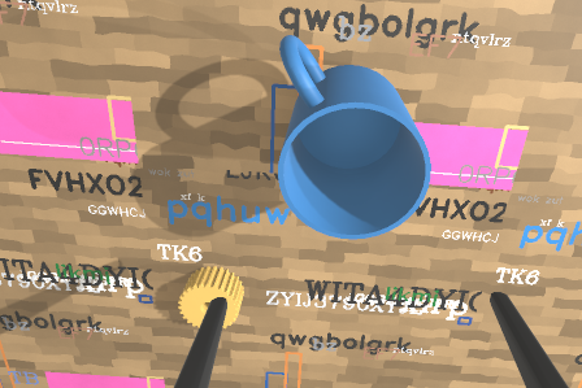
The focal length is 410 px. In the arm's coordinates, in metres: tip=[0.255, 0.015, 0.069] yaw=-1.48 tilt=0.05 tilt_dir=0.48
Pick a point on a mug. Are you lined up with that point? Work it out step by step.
Mug: at (348, 149)
Where the gripper would land: (345, 136)
Gap right in the picture ≈ 0.002 m
Gap up in the picture ≈ -0.010 m
Picture right, in the arm's axes = (cos(yaw), sin(yaw)) = (cos(-1.48), sin(-1.48)) = (0.091, -0.996)
Picture up, in the arm's axes = (-sin(yaw), cos(yaw)) = (0.996, 0.091)
Move = gap right · picture right + gap up · picture up = 0.002 · (0.091, -0.996) + (-0.010) · (0.996, 0.091) = (-0.010, -0.003) m
Goal = tip + move = (0.255, 0.015) + (-0.010, -0.003) = (0.245, 0.012) m
Length of the move = √((-0.010)² + (-0.003)²) = 0.010 m
Lined up (within 0.02 m)? 0.010 < 0.02, so yes
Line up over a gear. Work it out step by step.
Gear: at (207, 290)
Where the gripper would land: (345, 136)
Gap right in the picture ≈ -0.116 m
Gap up in the picture ≈ -0.127 m
Picture right, in the arm's axes = (cos(yaw), sin(yaw)) = (cos(-1.48), sin(-1.48)) = (0.091, -0.996)
Picture up, in the arm's axes = (-sin(yaw), cos(yaw)) = (0.996, 0.091)
Move = gap right · picture right + gap up · picture up = -0.116 · (0.091, -0.996) + (-0.127) · (0.996, 0.091) = (-0.137, 0.104) m
Goal = tip + move = (0.255, 0.015) + (-0.137, 0.104) = (0.118, 0.119) m
Length of the move = √((-0.137)² + 0.104²) = 0.172 m
Lined up before the move (within 0.02 m)? 0.172 ≥ 0.02, so no
